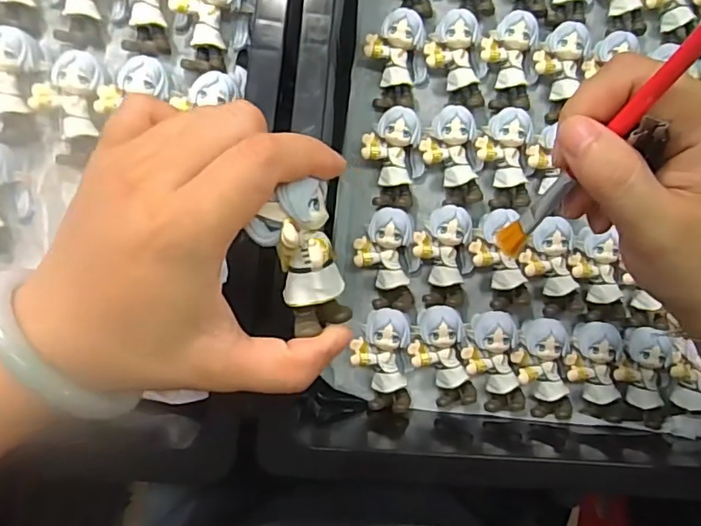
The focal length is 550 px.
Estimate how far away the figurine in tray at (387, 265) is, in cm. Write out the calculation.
Edges: (382, 207), (383, 307)
True size ≈ 6.3 cm
Size in pixels = √((383 − 382)² + (307 − 207)²) = 100 px
Depth = focal length × true size / size in pixels = 550 × 6.3 / 100 = 34.6 cm
